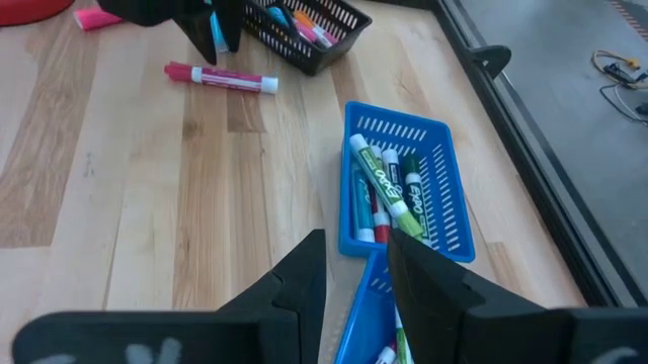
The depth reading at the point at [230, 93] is 36.7 centimeters.
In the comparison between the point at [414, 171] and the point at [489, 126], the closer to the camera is the point at [414, 171].
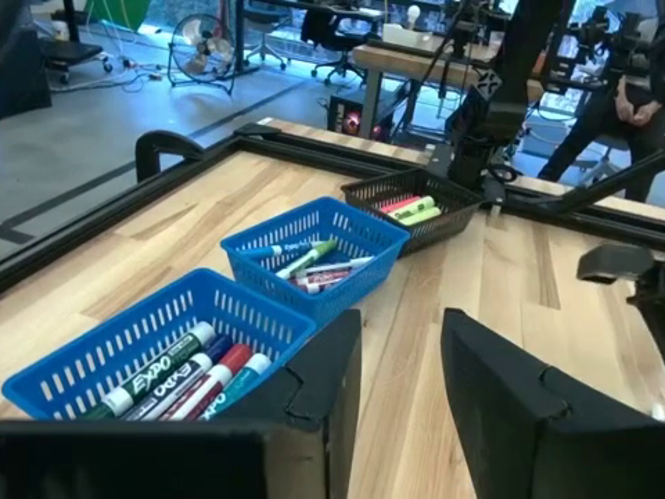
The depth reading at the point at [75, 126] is 308.3 centimeters.
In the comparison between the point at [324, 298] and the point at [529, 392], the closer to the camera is the point at [529, 392].
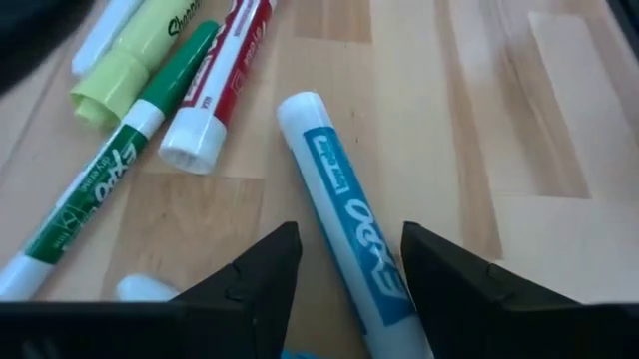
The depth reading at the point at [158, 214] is 10.6 centimeters.
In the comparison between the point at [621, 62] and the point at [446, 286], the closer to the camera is the point at [446, 286].
